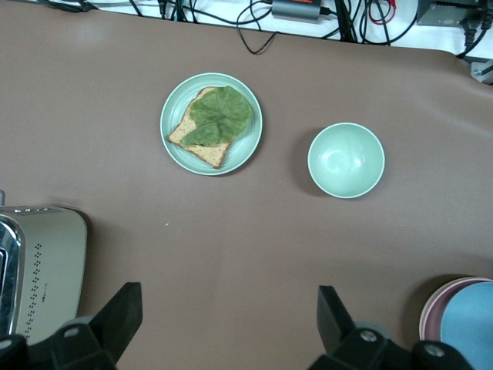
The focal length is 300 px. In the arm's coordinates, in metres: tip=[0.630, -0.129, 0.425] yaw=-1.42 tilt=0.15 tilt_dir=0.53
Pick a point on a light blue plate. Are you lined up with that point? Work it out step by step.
Light blue plate: pixel (243, 146)
Going straight down, the gripper lands at: (256, 231)
Gap right in the picture ≈ -0.022 m
Gap up in the picture ≈ 0.166 m
Picture right, in the arm's axes = (cos(yaw), sin(yaw)) = (cos(-1.42), sin(-1.42)) = (0.150, -0.989)
Picture up, in the arm's axes = (-sin(yaw), cos(yaw)) = (0.989, 0.150)
Move = gap right × picture right + gap up × picture up = -0.022 × (0.150, -0.989) + 0.166 × (0.989, 0.150) = (0.161, 0.047) m
Target = tip + move = (0.630, -0.129) + (0.161, 0.047) = (0.791, -0.082) m
Length of the move = √(0.161² + 0.047²) = 0.168 m
Lined up (within 0.02 m)? 0.168 ≥ 0.02, so no
